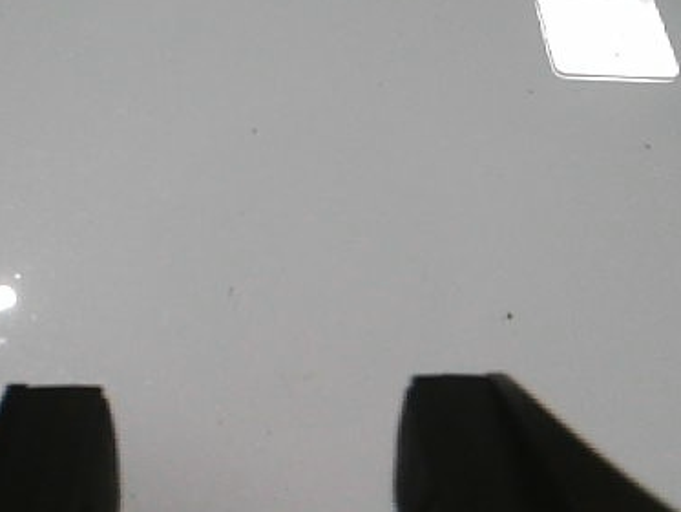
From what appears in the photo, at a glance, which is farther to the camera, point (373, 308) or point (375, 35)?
point (375, 35)

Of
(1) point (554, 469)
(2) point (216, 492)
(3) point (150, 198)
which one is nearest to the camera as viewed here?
(1) point (554, 469)

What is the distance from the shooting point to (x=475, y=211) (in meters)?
0.537

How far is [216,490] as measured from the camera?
1.392 feet

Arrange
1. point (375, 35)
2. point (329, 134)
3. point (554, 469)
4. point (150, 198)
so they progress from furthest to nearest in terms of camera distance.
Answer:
point (375, 35) → point (329, 134) → point (150, 198) → point (554, 469)

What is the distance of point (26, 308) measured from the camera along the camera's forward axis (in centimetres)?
46.4

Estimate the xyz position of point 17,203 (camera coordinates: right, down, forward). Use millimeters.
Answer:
(-185, -29, 500)

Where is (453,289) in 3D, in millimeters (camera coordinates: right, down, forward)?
(61, 18, 503)

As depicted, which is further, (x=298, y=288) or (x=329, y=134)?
(x=329, y=134)

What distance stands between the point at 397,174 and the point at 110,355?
203 millimetres

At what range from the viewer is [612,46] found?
0.631 m

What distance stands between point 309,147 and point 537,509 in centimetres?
46.3

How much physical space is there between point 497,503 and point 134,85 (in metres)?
0.505

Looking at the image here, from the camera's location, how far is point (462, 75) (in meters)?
0.600

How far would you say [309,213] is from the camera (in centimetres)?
52.1

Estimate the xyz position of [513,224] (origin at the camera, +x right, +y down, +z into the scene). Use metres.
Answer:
(0.099, -0.019, 0.535)

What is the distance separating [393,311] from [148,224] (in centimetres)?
14.5

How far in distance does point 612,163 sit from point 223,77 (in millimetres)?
247

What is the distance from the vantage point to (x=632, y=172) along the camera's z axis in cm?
56.7

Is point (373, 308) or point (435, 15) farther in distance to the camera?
point (435, 15)

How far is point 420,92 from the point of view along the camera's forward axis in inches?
23.11

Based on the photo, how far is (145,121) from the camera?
1.791 ft

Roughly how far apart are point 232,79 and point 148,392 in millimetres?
225
